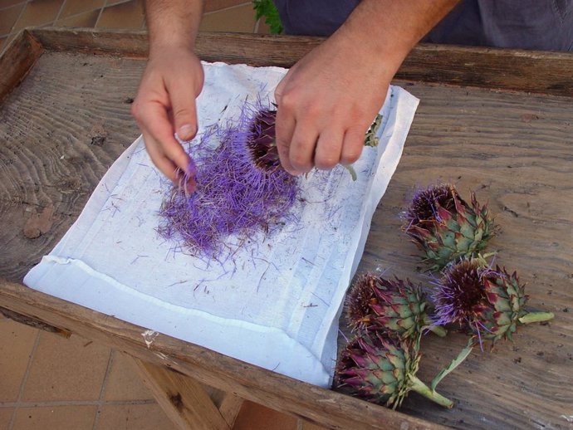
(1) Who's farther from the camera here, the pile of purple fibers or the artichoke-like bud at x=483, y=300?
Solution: the pile of purple fibers
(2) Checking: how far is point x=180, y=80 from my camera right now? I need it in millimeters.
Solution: around 937 millimeters
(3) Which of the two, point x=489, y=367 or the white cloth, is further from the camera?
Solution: the white cloth
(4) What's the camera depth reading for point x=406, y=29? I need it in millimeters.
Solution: around 811 millimeters
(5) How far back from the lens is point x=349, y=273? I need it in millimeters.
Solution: around 918 millimeters
